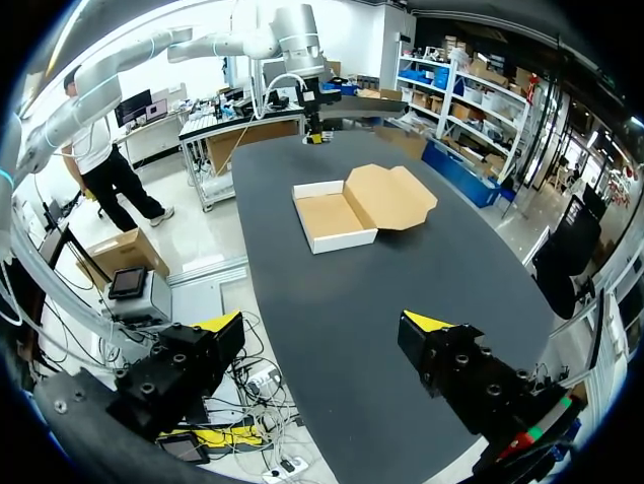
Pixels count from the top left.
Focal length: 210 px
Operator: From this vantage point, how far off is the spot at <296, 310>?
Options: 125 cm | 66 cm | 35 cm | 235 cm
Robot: 35 cm
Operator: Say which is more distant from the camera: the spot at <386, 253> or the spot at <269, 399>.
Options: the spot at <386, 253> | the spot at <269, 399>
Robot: the spot at <269, 399>
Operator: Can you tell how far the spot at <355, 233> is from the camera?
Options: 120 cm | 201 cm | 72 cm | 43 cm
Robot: 43 cm
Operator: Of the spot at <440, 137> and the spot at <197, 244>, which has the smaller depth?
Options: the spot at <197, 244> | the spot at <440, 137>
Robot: the spot at <197, 244>
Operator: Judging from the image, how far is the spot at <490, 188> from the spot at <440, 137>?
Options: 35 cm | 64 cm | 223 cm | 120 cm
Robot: 120 cm
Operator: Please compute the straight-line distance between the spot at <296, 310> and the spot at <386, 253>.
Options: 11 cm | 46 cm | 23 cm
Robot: 23 cm
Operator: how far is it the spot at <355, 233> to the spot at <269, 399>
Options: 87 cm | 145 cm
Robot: 87 cm
